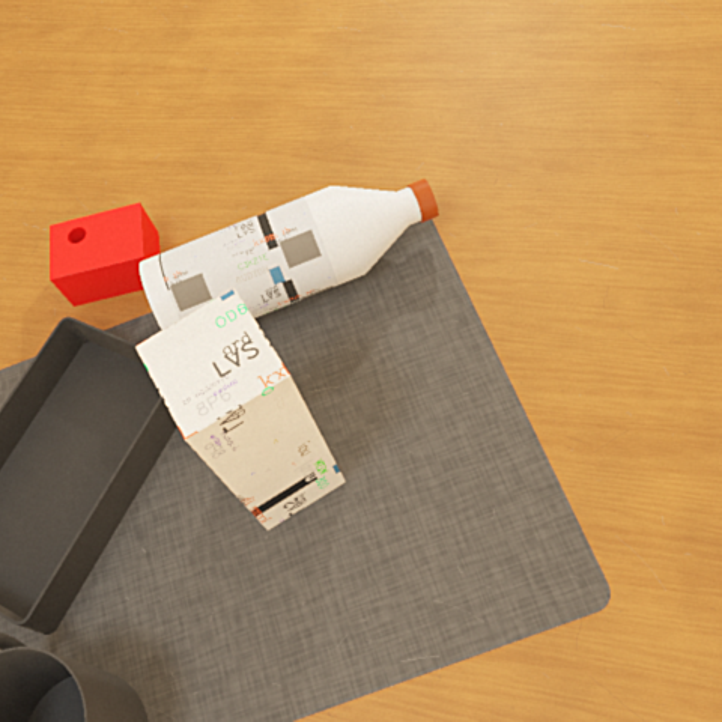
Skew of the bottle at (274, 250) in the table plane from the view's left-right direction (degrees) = 20 degrees
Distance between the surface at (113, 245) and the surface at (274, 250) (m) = 0.143 m
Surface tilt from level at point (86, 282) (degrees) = 90 degrees
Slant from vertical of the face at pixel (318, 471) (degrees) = 0 degrees
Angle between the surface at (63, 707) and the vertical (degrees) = 90 degrees
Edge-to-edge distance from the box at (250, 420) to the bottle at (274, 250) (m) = 0.072 m
